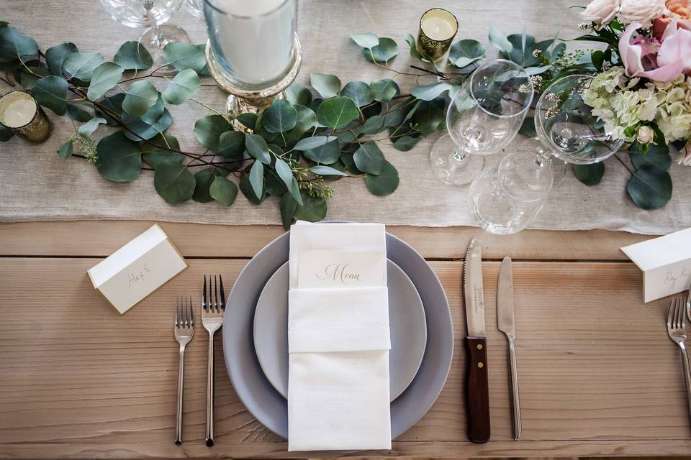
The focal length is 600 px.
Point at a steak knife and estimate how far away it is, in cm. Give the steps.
Pixel: (476, 346)
Endpoints: (473, 238), (480, 443)
Apparent size = √((480 - 473)² + (443 - 238)²) = 205 px
Actual size ≈ 24.2 cm
Depth = focal length · actual size / apparent size = 600 · 24.2 / 205 = 70.8 cm
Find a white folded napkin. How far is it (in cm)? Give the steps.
Pixel: (337, 338)
Endpoints: (337, 224), (337, 448)
Apparent size = 448 - 224 = 224 px
Actual size ≈ 24.7 cm
Depth = focal length · actual size / apparent size = 600 · 24.7 / 224 = 66.2 cm
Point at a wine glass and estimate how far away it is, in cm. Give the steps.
Pixel: (481, 119)
Endpoints: (443, 180), (517, 65)
Apparent size = √((517 - 443)² + (180 - 65)²) = 137 px
Actual size ≈ 16.2 cm
Depth = focal length · actual size / apparent size = 600 · 16.2 / 137 = 70.9 cm
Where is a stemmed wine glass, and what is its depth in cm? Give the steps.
Pixel: (540, 164)
Endpoints: (483, 227), (591, 76)
Apparent size = √((591 - 483)² + (227 - 76)²) = 186 px
Actual size ≈ 23.6 cm
Depth = focal length · actual size / apparent size = 600 · 23.6 / 186 = 76.1 cm
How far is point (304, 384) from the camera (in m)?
0.656
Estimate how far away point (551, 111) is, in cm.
74.2
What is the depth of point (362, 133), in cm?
77.6
